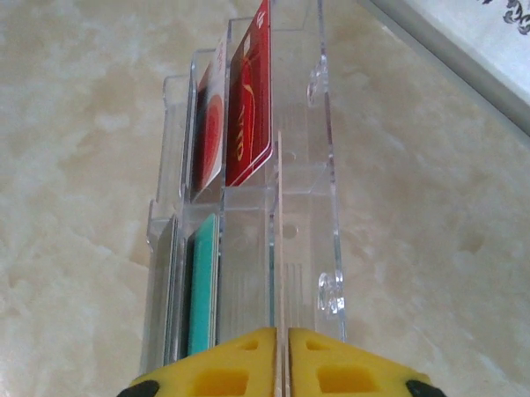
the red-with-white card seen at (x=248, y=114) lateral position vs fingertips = Left by 1.6 cm.
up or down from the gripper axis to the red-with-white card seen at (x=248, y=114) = Up.
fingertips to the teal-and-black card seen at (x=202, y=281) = 6.6 cm.
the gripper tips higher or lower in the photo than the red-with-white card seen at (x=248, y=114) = Lower.
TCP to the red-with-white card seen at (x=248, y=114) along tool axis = 10.2 cm.
